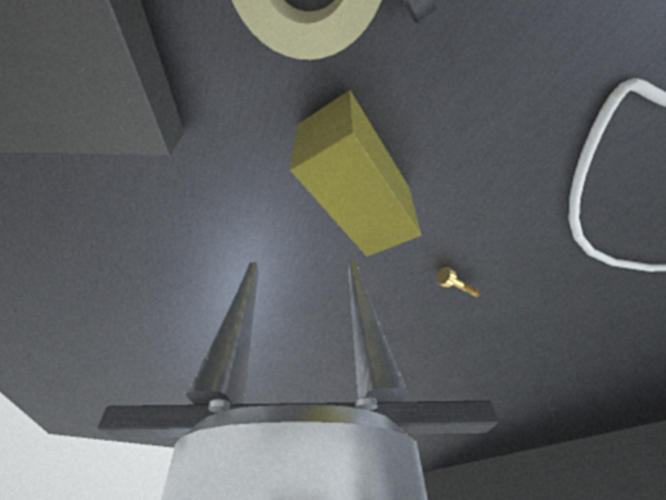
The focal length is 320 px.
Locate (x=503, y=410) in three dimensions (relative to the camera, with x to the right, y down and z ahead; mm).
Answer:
(271, 252, 535)

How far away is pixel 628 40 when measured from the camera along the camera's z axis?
138mm

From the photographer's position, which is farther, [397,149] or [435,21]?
[397,149]

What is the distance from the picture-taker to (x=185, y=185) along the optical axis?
19.6 cm

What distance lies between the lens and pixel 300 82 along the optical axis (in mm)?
149

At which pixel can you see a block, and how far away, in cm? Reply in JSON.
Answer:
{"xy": [354, 176], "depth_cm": 14.1}

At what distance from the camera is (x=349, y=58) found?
5.56 inches

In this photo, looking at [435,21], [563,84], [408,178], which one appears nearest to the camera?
[435,21]

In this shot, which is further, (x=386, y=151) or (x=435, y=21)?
(x=386, y=151)

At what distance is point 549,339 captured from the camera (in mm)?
348

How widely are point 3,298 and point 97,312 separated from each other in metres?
0.086

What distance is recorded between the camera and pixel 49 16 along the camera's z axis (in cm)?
10.7

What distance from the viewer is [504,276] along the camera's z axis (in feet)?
0.873

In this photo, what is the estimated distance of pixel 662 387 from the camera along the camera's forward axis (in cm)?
44.3

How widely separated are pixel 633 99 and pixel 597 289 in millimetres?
177

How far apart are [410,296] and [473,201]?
0.367ft

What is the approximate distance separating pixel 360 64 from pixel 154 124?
9.9 centimetres

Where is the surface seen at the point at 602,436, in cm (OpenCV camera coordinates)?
(49.2, 33.7, 62.6)
